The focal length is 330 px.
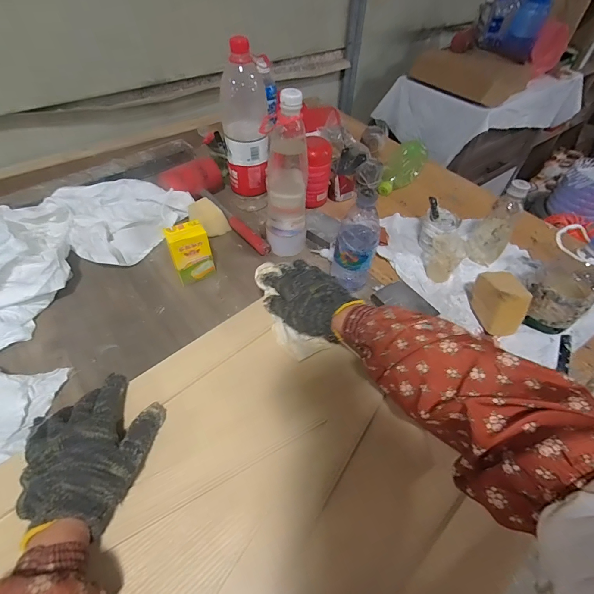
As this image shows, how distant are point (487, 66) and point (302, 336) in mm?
1421

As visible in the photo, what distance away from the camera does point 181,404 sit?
383mm

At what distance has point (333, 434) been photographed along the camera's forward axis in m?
0.37

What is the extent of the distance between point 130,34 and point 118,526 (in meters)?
1.06

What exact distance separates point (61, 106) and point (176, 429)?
925mm

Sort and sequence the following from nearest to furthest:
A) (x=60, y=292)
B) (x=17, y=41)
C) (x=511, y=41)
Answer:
(x=60, y=292)
(x=17, y=41)
(x=511, y=41)

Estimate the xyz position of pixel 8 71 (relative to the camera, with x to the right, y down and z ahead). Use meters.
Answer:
(-0.660, -0.516, 0.757)

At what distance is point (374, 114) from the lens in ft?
4.70

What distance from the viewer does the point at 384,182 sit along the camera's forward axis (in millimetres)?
794

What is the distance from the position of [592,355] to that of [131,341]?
0.76 m

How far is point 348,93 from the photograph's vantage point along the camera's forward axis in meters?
1.31

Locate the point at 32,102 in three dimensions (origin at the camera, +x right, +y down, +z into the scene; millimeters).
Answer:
(-642, -472, 804)

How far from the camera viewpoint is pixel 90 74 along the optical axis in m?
0.85

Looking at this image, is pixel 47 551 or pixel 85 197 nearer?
pixel 47 551

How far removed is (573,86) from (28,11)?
1.96m

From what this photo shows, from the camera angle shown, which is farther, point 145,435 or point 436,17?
point 436,17

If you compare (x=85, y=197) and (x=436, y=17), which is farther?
(x=436, y=17)

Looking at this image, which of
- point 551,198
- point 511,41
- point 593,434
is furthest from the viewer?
point 551,198

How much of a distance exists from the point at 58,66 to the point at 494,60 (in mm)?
1399

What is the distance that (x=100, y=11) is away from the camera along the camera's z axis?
79.5 cm

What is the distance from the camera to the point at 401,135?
1.40 m

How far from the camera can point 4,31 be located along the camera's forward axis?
2.387 feet

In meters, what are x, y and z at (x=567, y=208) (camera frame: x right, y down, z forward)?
(1.228, -0.402, 1.498)
